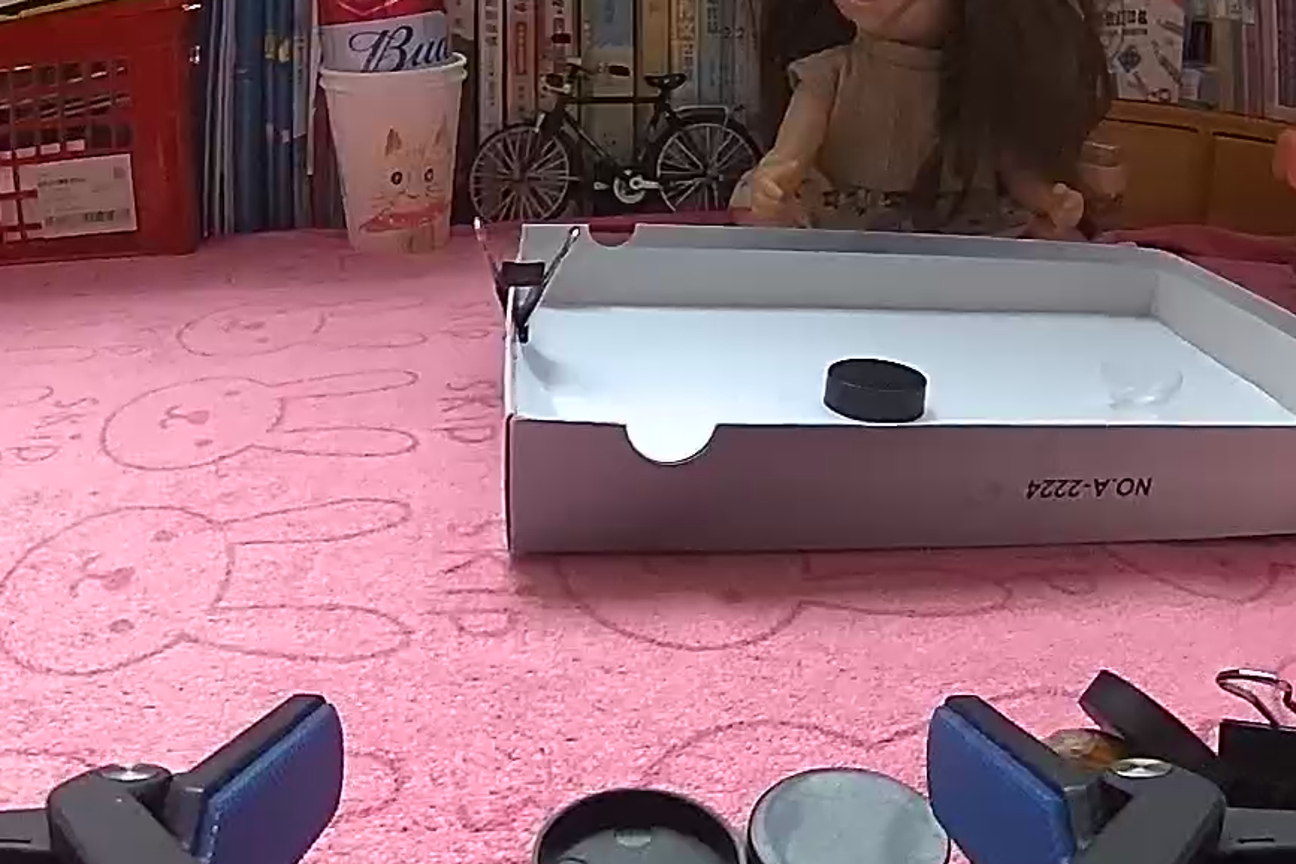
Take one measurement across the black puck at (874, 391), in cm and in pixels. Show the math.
Actual size ~ 3.3 cm
Opposite edges: (824, 391), (926, 391)
Size in the image = 926 - 824 = 102 px
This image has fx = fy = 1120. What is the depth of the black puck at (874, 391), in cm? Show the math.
Distance = focal length * actual size / size in the image = 1120 * 3.3 / 102 = 36.2 cm
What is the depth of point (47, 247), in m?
0.567
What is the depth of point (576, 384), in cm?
37.7
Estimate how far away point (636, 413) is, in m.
0.358
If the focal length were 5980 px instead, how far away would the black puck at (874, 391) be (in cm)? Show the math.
Distance = focal length * actual size / size in the image = 5980 * 3.3 / 102 = 193.5 cm
